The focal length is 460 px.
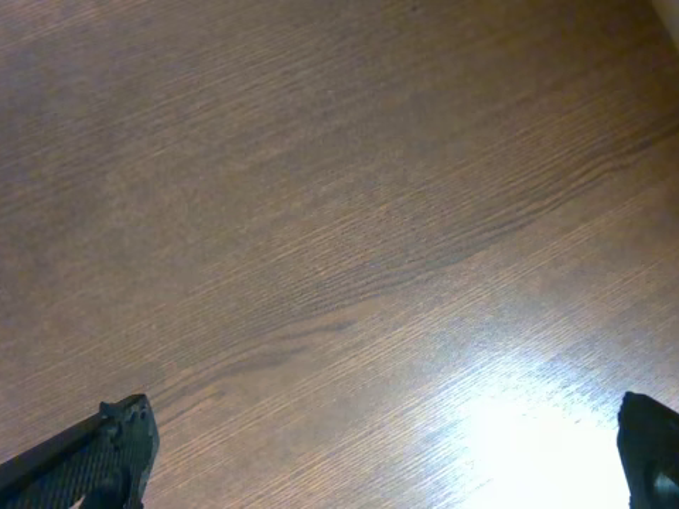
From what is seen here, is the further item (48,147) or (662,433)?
(48,147)

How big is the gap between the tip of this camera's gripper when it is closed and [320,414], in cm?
24.1

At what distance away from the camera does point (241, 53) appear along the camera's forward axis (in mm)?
345

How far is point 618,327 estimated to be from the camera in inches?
13.86

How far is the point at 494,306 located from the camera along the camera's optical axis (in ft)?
1.126

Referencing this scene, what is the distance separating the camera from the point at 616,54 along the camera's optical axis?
1.250 feet

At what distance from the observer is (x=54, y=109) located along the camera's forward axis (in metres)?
0.327

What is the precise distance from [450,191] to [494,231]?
4.6 cm

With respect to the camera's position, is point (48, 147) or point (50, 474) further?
point (48, 147)

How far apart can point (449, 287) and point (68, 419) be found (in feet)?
0.885

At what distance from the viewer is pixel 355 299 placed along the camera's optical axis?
0.333 metres

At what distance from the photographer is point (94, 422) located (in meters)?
0.084

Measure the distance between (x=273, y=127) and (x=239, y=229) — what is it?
79 millimetres

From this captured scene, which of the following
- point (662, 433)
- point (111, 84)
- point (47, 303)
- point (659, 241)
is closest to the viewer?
point (662, 433)

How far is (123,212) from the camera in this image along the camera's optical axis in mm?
324

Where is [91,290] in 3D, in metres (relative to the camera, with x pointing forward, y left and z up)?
(0.316, 0.163, -0.024)

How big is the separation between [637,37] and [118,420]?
1.585 feet

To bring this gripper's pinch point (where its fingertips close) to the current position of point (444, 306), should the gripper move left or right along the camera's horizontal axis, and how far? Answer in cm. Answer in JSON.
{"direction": "right", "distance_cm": 7.2}

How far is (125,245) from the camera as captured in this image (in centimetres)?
32.1

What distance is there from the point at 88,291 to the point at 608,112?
0.426 metres

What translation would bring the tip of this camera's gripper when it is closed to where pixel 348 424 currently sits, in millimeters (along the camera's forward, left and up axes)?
(228, 0, -85)

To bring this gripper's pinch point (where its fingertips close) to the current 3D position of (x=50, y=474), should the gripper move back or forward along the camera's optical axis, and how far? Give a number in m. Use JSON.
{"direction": "back", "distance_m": 0.021}

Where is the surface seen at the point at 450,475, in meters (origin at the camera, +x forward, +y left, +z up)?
(0.326, -0.081, -0.160)

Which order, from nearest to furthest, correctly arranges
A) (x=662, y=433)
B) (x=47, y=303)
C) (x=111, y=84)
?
(x=662, y=433) < (x=47, y=303) < (x=111, y=84)

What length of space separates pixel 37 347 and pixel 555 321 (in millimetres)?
364

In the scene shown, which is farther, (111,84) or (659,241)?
(659,241)

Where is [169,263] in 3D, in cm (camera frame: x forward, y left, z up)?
(32.3, 11.5, -0.6)
